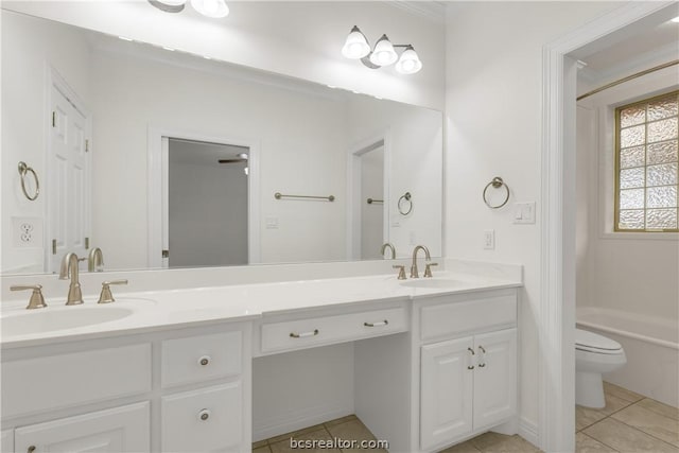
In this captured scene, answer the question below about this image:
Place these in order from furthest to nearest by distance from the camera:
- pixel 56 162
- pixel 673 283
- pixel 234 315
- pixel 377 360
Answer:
pixel 673 283 → pixel 377 360 → pixel 56 162 → pixel 234 315

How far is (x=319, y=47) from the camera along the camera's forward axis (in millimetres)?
1775

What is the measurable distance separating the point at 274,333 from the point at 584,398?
2.09 metres

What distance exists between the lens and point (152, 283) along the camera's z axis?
143cm

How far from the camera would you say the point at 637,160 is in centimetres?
279

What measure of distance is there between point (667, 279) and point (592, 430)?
155 cm

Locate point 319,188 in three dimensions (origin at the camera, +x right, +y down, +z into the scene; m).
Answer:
(-0.11, -0.22, 1.83)

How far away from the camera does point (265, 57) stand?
1639 millimetres

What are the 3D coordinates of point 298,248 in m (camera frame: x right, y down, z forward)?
(-0.22, 0.12, 1.76)

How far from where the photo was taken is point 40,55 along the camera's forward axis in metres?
1.24

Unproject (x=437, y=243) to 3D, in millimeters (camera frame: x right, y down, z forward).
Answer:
(657, 114, 2158)

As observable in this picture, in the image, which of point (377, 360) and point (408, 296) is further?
point (377, 360)

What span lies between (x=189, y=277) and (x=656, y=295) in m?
3.44

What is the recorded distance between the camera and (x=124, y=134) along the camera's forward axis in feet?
4.58

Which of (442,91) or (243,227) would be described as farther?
(442,91)

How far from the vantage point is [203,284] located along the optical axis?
1.52m

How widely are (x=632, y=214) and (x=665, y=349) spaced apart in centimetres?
124

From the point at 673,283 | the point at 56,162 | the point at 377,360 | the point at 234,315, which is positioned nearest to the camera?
the point at 234,315

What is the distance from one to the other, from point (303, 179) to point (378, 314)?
2.74 feet

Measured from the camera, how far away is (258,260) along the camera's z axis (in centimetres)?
166

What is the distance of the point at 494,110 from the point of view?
186cm

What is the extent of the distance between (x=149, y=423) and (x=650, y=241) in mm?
3559

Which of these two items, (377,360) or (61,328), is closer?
(61,328)
